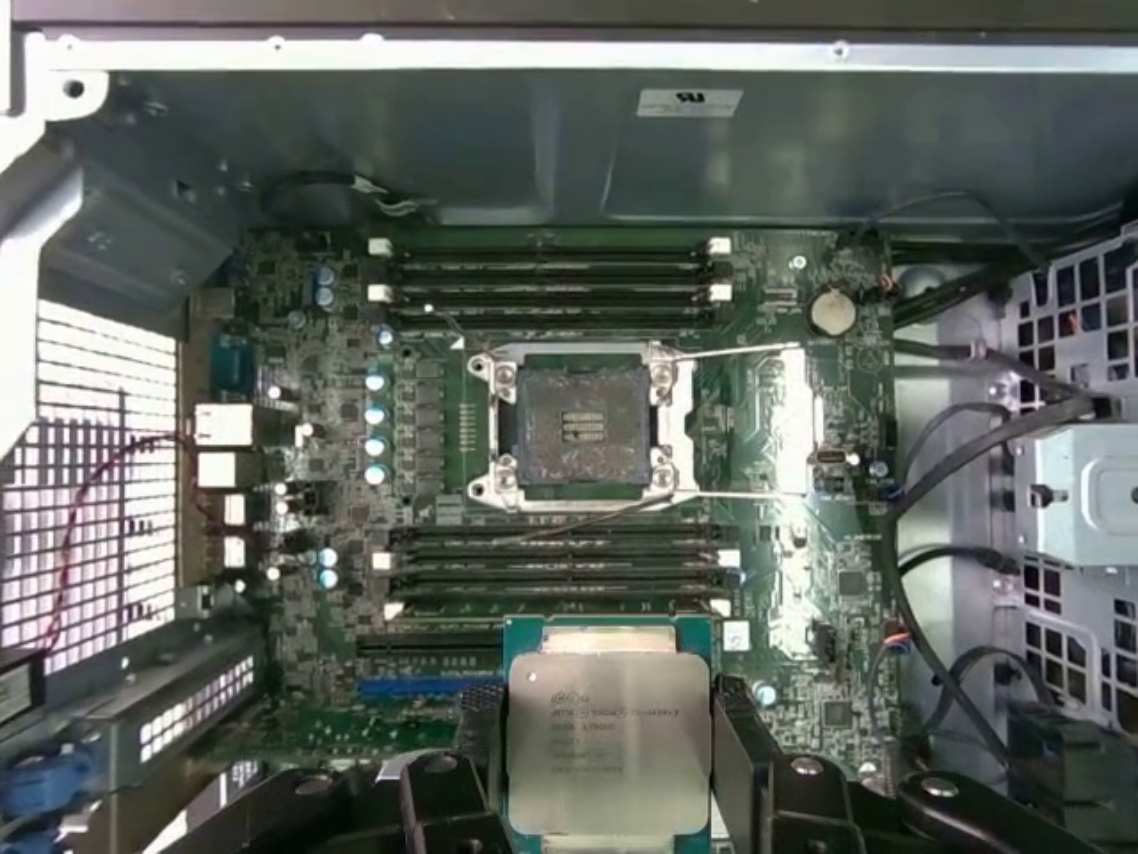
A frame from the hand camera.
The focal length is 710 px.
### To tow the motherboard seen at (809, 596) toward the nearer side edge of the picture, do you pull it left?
no

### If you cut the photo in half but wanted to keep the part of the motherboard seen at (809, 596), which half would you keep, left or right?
right

